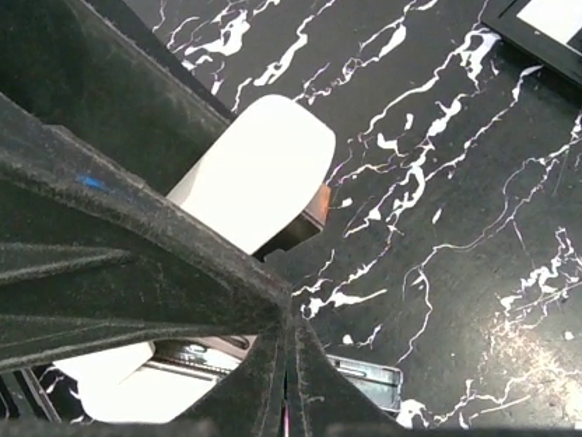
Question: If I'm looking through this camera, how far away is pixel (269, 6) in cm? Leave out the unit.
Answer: 44.1

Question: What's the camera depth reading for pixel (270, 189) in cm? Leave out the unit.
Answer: 10.4

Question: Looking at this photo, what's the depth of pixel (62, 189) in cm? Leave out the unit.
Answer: 8.7

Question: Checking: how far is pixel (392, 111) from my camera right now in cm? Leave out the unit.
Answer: 37.8

